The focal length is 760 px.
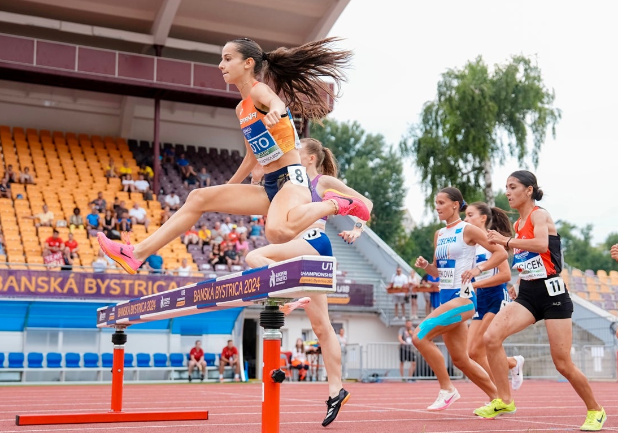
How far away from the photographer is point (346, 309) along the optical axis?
24.8m

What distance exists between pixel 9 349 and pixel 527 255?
15441 millimetres

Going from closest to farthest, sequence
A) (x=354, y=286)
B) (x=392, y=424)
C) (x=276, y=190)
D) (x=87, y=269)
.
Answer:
(x=276, y=190) → (x=392, y=424) → (x=87, y=269) → (x=354, y=286)

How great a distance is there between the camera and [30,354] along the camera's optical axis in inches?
729

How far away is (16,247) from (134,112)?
1097 cm

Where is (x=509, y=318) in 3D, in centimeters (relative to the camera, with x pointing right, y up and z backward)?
(179, -91, -681)

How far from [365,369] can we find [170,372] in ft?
16.6

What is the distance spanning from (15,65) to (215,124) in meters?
9.53

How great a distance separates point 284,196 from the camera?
5557mm

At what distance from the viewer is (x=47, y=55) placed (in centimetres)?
2500

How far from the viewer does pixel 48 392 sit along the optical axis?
1435 centimetres

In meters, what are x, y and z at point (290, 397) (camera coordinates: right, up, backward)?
(-0.30, -2.84, -11.97)

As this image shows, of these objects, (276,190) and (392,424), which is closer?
(276,190)

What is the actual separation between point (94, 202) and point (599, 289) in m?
17.4

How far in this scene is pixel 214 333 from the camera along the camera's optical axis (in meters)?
20.8

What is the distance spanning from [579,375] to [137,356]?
576 inches

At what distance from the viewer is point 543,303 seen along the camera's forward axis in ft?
21.9

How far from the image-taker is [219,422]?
23.8 feet

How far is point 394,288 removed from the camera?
994 inches

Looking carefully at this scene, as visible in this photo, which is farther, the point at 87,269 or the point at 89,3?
the point at 89,3

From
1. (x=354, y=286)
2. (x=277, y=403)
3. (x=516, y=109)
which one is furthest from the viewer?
(x=516, y=109)

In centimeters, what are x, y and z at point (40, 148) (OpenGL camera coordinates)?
(-951, 241, -2713)
